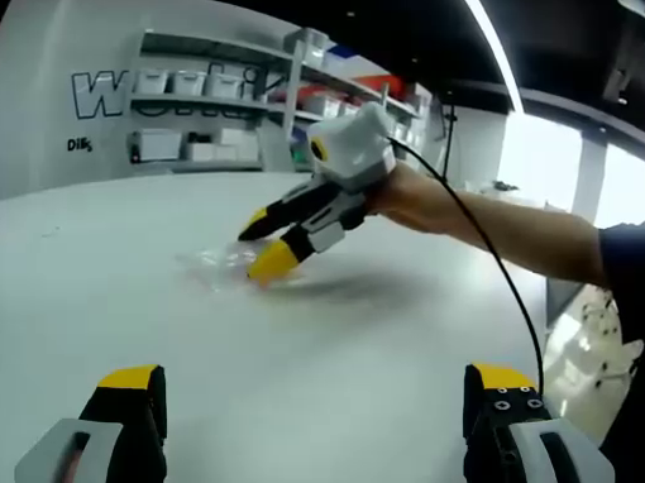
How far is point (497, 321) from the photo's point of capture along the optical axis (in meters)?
0.255

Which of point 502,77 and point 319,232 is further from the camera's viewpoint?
point 502,77

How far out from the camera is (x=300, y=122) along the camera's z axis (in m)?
3.003

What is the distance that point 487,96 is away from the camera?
157.37 inches

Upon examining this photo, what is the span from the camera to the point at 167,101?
1724mm

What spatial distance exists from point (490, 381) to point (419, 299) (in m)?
0.213

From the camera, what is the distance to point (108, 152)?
5.520ft

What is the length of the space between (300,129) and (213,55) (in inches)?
55.27

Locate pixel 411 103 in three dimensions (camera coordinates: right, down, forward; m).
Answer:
(1.577, -2.449, 4.099)

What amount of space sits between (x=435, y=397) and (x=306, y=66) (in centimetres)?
290.1

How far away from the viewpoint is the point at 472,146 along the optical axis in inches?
178.90

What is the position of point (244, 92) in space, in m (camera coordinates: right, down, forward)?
(-0.833, -1.633, 2.523)

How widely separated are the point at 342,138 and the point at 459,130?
18.539ft

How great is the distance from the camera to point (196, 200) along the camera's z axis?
576mm

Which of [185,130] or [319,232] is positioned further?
[185,130]

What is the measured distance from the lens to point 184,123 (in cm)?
218.1

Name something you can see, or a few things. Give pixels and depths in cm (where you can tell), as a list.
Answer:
- bag (214, 263): 29.8 cm
- black cable (493, 253)

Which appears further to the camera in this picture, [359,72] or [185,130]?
[359,72]
